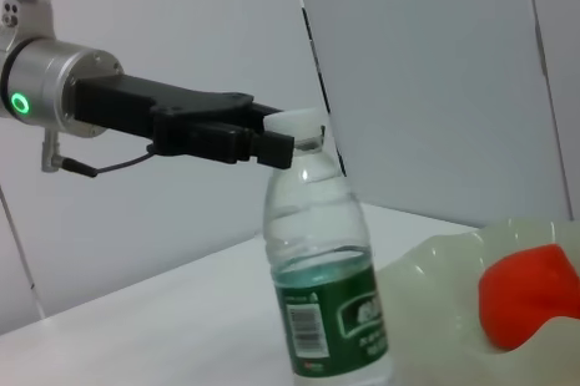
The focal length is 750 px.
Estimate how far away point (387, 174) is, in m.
0.938
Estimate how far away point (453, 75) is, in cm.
77.4
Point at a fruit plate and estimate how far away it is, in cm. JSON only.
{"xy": [442, 350], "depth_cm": 54.7}
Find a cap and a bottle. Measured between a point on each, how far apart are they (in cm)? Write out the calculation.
Cap: at (303, 125), depth ≈ 45.6 cm
Bottle: at (314, 224), depth ≈ 45.2 cm
Offset across the image ≈ 6.1 cm
Depth offset = 45.6 − 45.2 = 0.4 cm
Distance = √(offset across the image² + depth offset²) = √(6.1² + 0.4²) = 6.1 cm
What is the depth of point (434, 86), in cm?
80.5
